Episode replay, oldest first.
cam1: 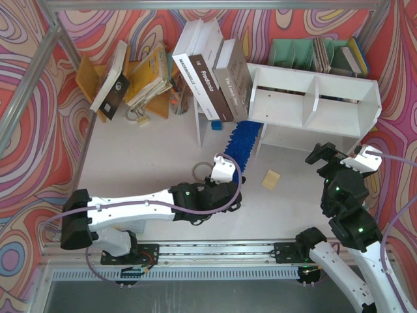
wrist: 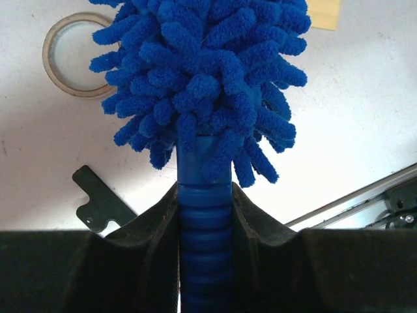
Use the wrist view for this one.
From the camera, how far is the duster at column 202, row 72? Approximately 9.8cm.
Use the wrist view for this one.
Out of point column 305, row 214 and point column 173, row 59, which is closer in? That would be point column 173, row 59.
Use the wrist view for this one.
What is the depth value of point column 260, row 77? Depth: 10.0cm.
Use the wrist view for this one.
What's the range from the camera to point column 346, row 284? About 3.1cm from the camera.
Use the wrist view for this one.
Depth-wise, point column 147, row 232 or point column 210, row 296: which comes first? Point column 147, row 232.
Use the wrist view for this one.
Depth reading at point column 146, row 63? 10.1cm.
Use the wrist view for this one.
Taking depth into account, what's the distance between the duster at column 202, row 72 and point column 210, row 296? They're about 9.2cm apart.
